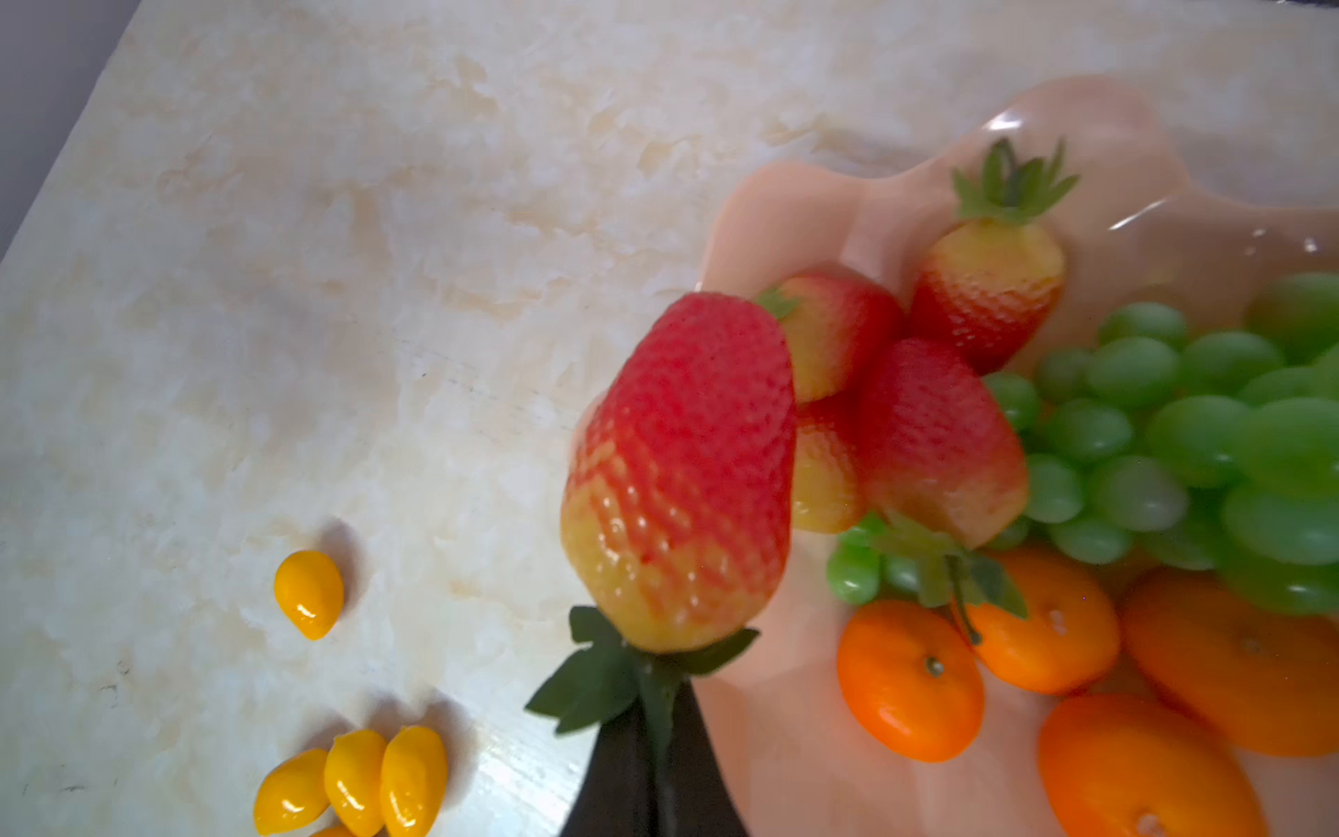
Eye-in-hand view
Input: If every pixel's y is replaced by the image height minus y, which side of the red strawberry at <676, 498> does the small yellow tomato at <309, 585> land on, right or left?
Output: left
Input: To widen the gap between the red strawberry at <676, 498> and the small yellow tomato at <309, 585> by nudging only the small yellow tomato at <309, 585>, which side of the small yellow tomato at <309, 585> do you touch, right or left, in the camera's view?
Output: right
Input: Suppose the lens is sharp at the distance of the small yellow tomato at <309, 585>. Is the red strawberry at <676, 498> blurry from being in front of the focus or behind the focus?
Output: in front of the focus
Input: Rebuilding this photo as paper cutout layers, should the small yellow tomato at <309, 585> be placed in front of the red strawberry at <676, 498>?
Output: no
